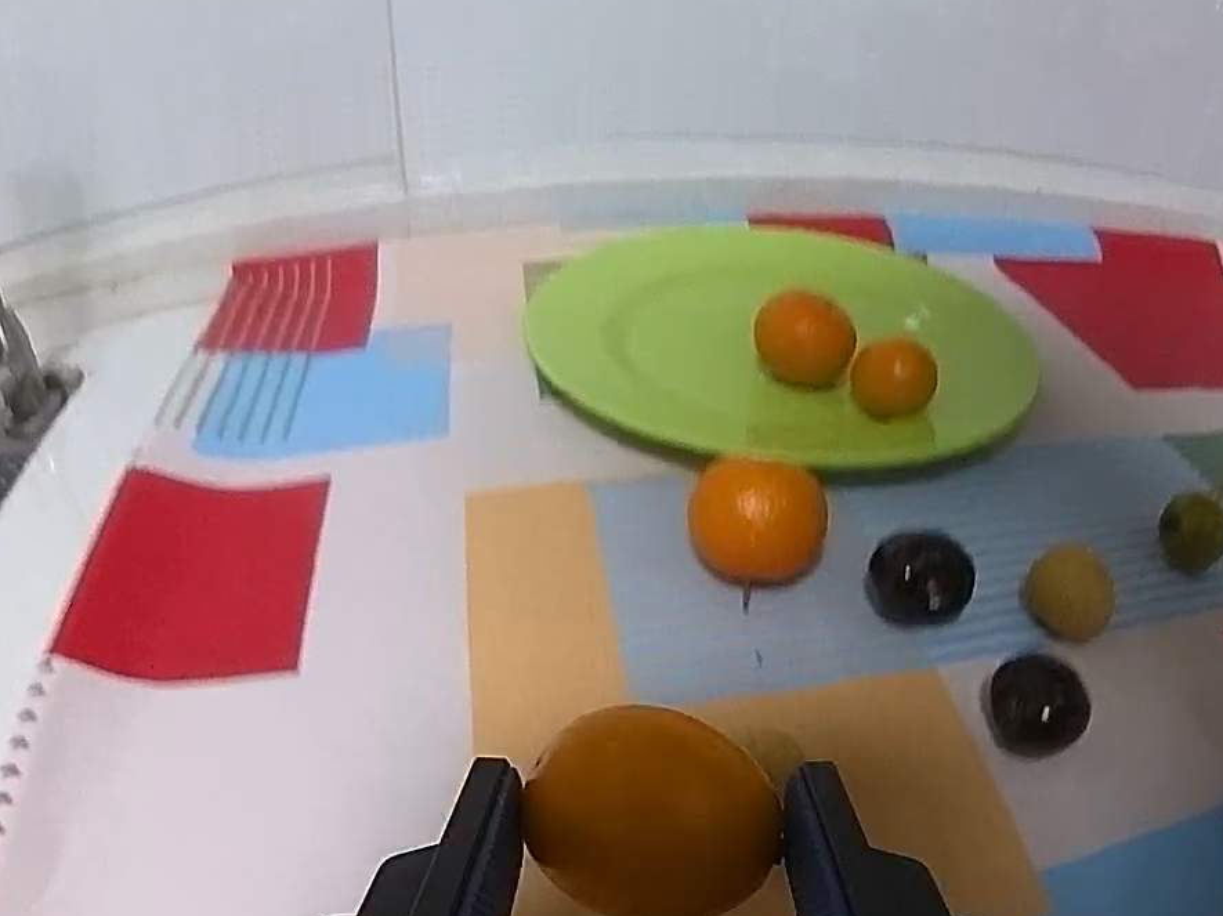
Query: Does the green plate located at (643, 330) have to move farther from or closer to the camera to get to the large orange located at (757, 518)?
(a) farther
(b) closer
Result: b
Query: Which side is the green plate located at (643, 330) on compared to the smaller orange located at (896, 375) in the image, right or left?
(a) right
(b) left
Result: b
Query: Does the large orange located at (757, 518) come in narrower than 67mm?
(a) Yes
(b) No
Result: a
